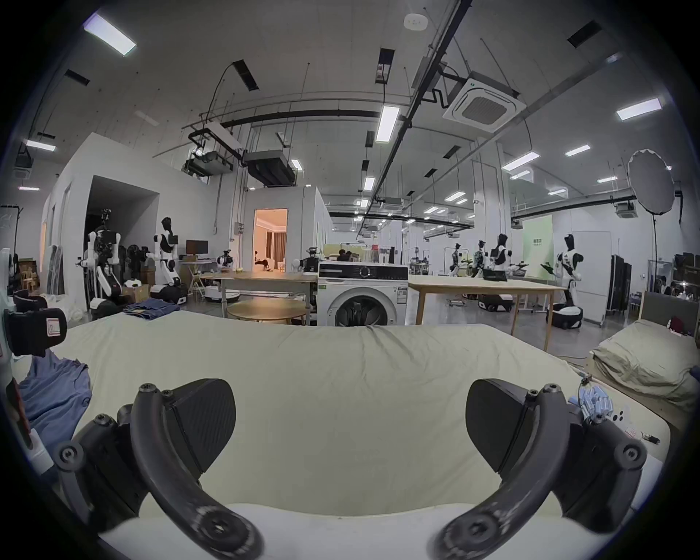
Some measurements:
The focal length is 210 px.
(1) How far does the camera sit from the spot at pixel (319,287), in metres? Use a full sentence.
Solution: Relative to the camera, the spot at pixel (319,287) sits at a depth of 1.29 m.
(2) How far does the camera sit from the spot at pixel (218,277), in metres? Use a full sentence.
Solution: Relative to the camera, the spot at pixel (218,277) sits at a depth of 1.31 m.
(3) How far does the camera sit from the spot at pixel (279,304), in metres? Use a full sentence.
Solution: Relative to the camera, the spot at pixel (279,304) sits at a depth of 1.85 m.
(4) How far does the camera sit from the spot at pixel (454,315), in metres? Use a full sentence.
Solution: Relative to the camera, the spot at pixel (454,315) sits at a depth of 3.29 m.
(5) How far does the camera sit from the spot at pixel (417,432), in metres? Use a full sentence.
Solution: Relative to the camera, the spot at pixel (417,432) sits at a depth of 0.29 m.
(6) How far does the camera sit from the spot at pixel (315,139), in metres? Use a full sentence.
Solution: Relative to the camera, the spot at pixel (315,139) sits at a depth of 6.27 m.
